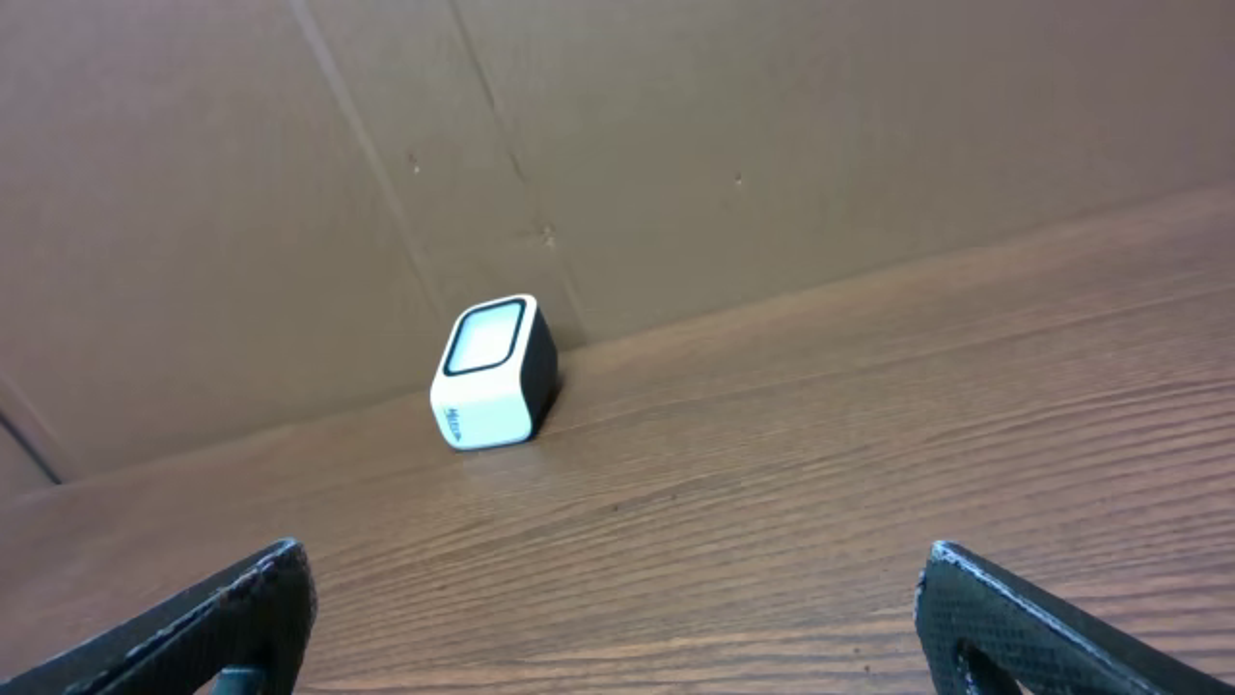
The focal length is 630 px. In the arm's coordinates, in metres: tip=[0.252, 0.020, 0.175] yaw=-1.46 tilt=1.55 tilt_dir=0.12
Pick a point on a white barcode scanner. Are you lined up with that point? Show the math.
White barcode scanner: at (494, 383)
Going straight down, the gripper lands: below the picture
Gap right in the picture ≈ -0.153 m
Gap up in the picture ≈ 0.378 m
Picture right, in the arm's axes = (cos(yaw), sin(yaw)) = (cos(-1.46), sin(-1.46)) = (0.111, -0.994)
Picture up, in the arm's axes = (-sin(yaw), cos(yaw)) = (0.994, 0.111)
Move = gap right * picture right + gap up * picture up = -0.153 * (0.111, -0.994) + 0.378 * (0.994, 0.111) = (0.359, 0.194) m
Target = tip + move = (0.252, 0.020) + (0.359, 0.194) = (0.611, 0.214) m
Distance to move = sqrt(0.359^2 + 0.194^2) = 0.408 m
Lined up (within 0.02 m)? 0.408 >= 0.02, so no
